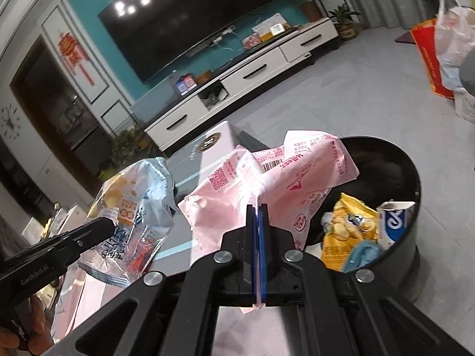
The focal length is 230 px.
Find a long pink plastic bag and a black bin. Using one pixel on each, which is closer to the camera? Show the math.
Long pink plastic bag: pixel (311, 162), depth ≈ 14.6 cm
Black bin: pixel (387, 175), depth ≈ 29.3 cm
Compare the depths: 14.6 < 29.3
Closer to the camera: long pink plastic bag
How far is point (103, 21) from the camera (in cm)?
159.1
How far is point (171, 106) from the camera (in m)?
1.947
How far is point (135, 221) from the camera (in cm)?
16.4
